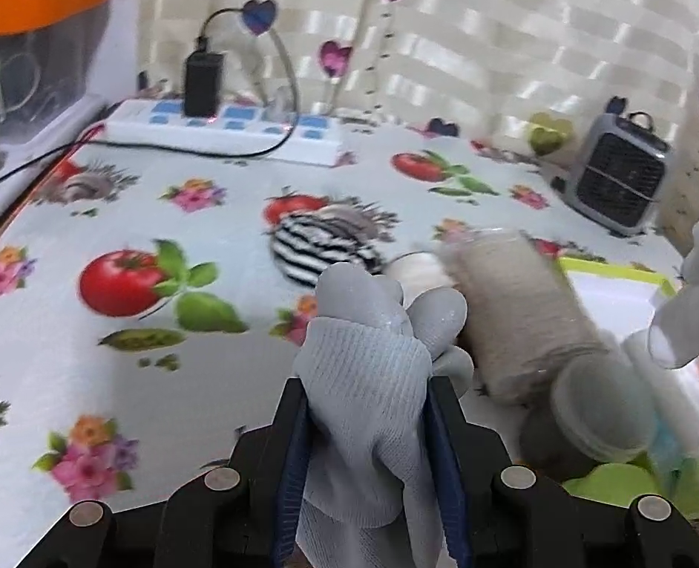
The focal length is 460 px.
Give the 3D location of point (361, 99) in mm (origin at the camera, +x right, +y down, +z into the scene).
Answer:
(14, -240, 563)

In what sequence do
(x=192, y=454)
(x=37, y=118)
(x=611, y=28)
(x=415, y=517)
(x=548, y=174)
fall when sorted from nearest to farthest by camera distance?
(x=415, y=517)
(x=192, y=454)
(x=37, y=118)
(x=611, y=28)
(x=548, y=174)

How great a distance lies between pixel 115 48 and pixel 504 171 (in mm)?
554

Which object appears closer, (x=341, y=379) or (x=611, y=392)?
(x=341, y=379)

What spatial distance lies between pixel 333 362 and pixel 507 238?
23.6 cm

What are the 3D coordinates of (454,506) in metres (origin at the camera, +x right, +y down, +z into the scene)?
(0.019, 0.042, 0.077)

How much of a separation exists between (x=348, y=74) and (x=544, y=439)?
0.480m

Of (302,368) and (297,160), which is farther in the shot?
(297,160)

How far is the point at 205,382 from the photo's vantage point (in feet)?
0.834

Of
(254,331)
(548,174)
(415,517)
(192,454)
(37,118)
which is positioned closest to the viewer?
(415,517)

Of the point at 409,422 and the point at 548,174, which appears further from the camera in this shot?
the point at 548,174

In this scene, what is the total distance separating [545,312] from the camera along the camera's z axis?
0.262m

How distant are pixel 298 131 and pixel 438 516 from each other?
428 millimetres

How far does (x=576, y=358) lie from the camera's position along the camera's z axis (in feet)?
0.784

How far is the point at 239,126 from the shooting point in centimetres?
44.9

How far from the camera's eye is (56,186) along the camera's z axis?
0.358m

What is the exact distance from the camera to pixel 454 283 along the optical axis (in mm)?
298

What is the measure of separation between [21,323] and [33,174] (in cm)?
20.5

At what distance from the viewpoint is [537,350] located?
0.246 metres

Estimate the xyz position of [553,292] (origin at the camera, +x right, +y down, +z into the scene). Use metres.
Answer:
(0.131, 0.006, 0.273)

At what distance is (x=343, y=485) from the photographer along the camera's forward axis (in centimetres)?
10.0

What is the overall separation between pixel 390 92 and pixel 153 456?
19.86 inches

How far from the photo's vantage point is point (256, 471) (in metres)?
0.083
